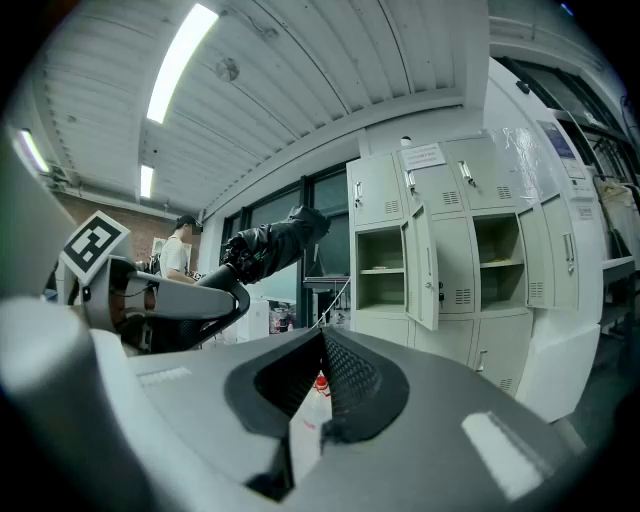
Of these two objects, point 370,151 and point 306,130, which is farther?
point 306,130

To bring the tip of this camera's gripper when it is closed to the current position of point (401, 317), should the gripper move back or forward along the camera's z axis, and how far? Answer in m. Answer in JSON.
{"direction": "forward", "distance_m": 0.496}

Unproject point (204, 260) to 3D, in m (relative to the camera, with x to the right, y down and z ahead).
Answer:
(-2.861, 0.154, 3.158)

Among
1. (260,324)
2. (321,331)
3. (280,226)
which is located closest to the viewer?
(321,331)

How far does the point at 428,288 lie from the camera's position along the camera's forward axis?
0.420 m

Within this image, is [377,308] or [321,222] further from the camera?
[377,308]

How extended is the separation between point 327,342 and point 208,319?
4.74 inches

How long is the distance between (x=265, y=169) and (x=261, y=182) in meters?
0.216

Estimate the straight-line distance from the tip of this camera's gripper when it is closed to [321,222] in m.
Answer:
0.198

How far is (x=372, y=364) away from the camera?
0.193ft

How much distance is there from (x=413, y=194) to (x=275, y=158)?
2.032m

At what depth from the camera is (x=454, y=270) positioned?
50.9cm

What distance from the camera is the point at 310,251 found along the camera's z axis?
6.191ft

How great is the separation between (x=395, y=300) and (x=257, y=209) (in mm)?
2854

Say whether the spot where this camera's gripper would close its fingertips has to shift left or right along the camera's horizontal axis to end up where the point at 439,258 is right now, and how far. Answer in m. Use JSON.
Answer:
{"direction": "right", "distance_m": 0.511}

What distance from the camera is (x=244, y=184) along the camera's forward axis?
7.692 feet

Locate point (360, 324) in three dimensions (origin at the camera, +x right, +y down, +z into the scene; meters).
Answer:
(0.194, 0.350, 0.700)

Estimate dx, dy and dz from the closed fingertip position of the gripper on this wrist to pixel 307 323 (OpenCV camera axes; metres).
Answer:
(-0.166, 0.807, 1.664)

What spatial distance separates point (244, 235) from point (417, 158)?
2.886 feet

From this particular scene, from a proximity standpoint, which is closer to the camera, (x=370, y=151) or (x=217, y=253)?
(x=370, y=151)

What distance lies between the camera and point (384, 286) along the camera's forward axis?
3.372 ft

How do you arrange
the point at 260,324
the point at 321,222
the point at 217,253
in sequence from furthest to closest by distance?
the point at 217,253 > the point at 260,324 > the point at 321,222

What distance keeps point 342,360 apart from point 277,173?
91.30 inches

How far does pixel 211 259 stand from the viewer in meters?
3.048

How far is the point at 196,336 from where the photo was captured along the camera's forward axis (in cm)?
11.4

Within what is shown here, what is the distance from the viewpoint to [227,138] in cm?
148.8

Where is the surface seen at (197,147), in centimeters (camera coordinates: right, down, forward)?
(-173.1, -149.2, 148.6)
